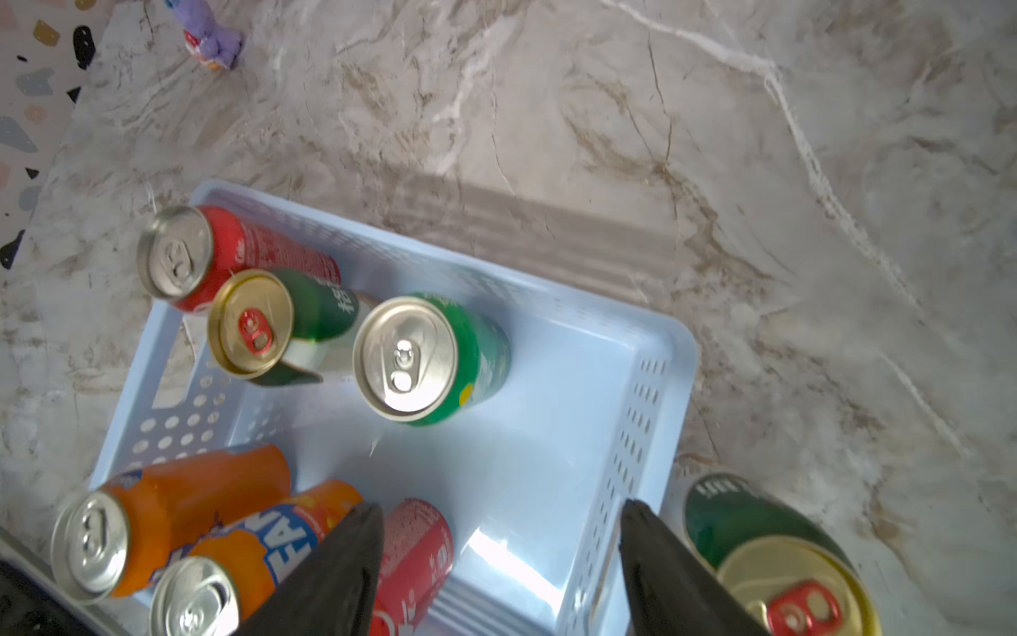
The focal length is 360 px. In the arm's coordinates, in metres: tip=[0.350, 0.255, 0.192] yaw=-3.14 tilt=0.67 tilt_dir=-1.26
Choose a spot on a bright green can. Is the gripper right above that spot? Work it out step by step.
Bright green can: at (432, 356)
Where the gripper would land: (558, 432)
Offset right in the image ≈ -0.048 m
Offset up in the image ≈ 0.045 m
Image right, in the arm's axes = (cos(yaw), sin(yaw)) = (cos(-3.14), sin(-3.14)) = (-1.000, -0.002)
Image up, in the arm's axes = (-sin(yaw), cos(yaw)) = (0.002, -1.000)
Move = offset right · image right + offset up · image up = -0.048 · (-1.000, -0.002) + 0.045 · (0.002, -1.000) = (0.048, -0.045) m
Goal = tip + move = (0.350, 0.255) + (0.048, -0.045) = (0.398, 0.210) m
Length of the move = √(0.048² + (-0.045)²) = 0.066 m
Lined up (within 0.02 m)? 0.066 ≥ 0.02, so no
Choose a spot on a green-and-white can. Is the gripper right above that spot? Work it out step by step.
Green-and-white can: at (284, 319)
Where the gripper would land: (558, 432)
Offset right in the image ≈ -0.132 m
Offset up in the image ≈ 0.063 m
Image right, in the arm's axes = (cos(yaw), sin(yaw)) = (cos(-3.14), sin(-3.14)) = (-1.000, -0.002)
Image up, in the arm's axes = (-sin(yaw), cos(yaw)) = (0.002, -1.000)
Move = offset right · image right + offset up · image up = -0.132 · (-1.000, -0.002) + 0.063 · (0.002, -1.000) = (0.132, -0.063) m
Goal = tip + move = (0.350, 0.255) + (0.132, -0.063) = (0.482, 0.192) m
Length of the move = √(0.132² + (-0.063)²) = 0.146 m
Lined up (within 0.02 m)? 0.146 ≥ 0.02, so no
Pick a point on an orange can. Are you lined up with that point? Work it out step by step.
Orange can: at (122, 533)
Where the gripper would land: (558, 432)
Offset right in the image ≈ -0.226 m
Offset up in the image ≈ -0.044 m
Image right, in the arm's axes = (cos(yaw), sin(yaw)) = (cos(-3.14), sin(-3.14)) = (-1.000, -0.002)
Image up, in the arm's axes = (-sin(yaw), cos(yaw)) = (0.002, -1.000)
Move = offset right · image right + offset up · image up = -0.226 · (-1.000, -0.002) + (-0.044) · (0.002, -1.000) = (0.226, 0.044) m
Goal = tip + move = (0.350, 0.255) + (0.226, 0.044) = (0.576, 0.299) m
Length of the move = √(0.226² + 0.044²) = 0.230 m
Lined up (within 0.02 m)? 0.230 ≥ 0.02, so no
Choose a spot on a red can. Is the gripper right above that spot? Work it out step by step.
Red can: at (196, 246)
Where the gripper would land: (558, 432)
Offset right in the image ≈ -0.196 m
Offset up in the image ≈ 0.105 m
Image right, in the arm's axes = (cos(yaw), sin(yaw)) = (cos(-3.14), sin(-3.14)) = (-1.000, -0.002)
Image up, in the arm's axes = (-sin(yaw), cos(yaw)) = (0.002, -1.000)
Move = offset right · image right + offset up · image up = -0.196 · (-1.000, -0.002) + 0.105 · (0.002, -1.000) = (0.196, -0.105) m
Goal = tip + move = (0.350, 0.255) + (0.196, -0.105) = (0.546, 0.150) m
Length of the move = √(0.196² + (-0.105)²) = 0.222 m
Lined up (within 0.02 m)? 0.222 ≥ 0.02, so no
